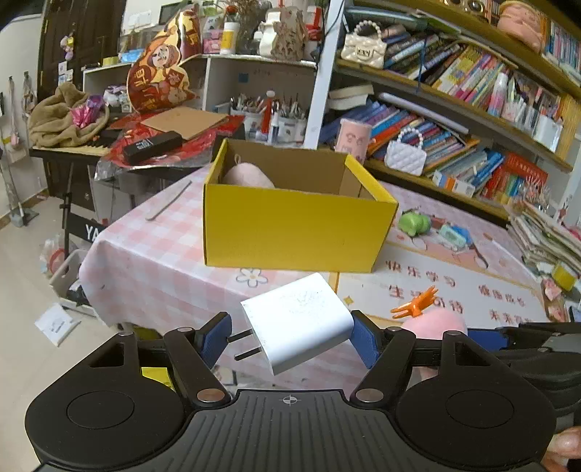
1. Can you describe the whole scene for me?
A cluttered room has a long, pale table with an open yellow box on it and a few small items scattered to the right, including something green. Shelves packed with colorful books and bags line the right side, while pots of tools and assorted objects crowd the back. In the foreground, dark gripper parts hold a smooth white object with rounded corners.
2. Camera distance of the open yellow cardboard box at (x=293, y=232)?
33.0 cm
3. which is nearer, the point at (x=247, y=176) or the spot at pixel (x=372, y=27)
the point at (x=247, y=176)
4. Where along the depth axis is the point at (x=295, y=321), counting from the camera?
12.8 cm
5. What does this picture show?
A black gripper holds a white rounded object in front of a table with a yellow box on it, in a cluttered room full of shelves and books.
